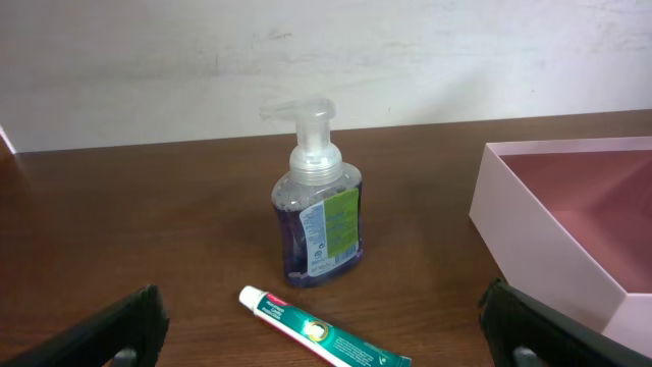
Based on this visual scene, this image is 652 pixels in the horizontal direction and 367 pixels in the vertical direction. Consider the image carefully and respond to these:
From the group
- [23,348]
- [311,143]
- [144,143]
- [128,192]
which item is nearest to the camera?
[311,143]

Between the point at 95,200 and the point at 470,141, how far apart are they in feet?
1.89

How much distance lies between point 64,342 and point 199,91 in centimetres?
56.4

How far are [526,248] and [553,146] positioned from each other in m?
0.13

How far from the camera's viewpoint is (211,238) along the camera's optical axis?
1.232 feet

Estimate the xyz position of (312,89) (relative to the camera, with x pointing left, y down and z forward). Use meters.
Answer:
(0.026, -0.165, 0.577)

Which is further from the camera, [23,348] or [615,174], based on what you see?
[615,174]

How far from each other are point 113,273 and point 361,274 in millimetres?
252

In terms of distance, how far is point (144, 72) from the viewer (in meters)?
0.55

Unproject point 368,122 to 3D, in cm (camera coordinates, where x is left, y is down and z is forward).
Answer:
(-7.6, -11.4, 61.6)

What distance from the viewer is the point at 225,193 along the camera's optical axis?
0.45 meters

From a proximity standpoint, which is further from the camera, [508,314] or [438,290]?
[438,290]

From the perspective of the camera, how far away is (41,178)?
51.4cm

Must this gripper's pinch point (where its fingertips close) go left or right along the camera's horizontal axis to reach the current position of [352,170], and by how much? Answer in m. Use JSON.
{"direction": "right", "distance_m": 0.022}

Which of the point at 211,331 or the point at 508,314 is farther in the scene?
the point at 211,331

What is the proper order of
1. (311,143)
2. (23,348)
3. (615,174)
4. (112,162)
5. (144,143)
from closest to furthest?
1. (311,143)
2. (23,348)
3. (615,174)
4. (112,162)
5. (144,143)

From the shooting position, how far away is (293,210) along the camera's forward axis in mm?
253

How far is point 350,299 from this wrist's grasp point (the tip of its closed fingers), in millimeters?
212

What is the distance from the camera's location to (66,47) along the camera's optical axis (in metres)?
0.52

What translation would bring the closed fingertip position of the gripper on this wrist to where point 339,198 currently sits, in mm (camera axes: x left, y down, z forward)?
(-11, -22, 168)

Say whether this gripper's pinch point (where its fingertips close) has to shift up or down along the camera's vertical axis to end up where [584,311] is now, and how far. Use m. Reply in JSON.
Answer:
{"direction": "down", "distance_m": 0.045}

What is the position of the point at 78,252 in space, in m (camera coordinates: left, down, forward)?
(0.277, 0.076, 0.365)

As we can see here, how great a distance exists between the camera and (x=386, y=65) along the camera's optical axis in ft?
1.85

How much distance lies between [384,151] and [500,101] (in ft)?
0.85

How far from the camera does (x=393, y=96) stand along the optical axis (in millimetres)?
592

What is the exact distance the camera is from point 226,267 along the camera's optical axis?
336 mm

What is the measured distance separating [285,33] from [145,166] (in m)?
0.31
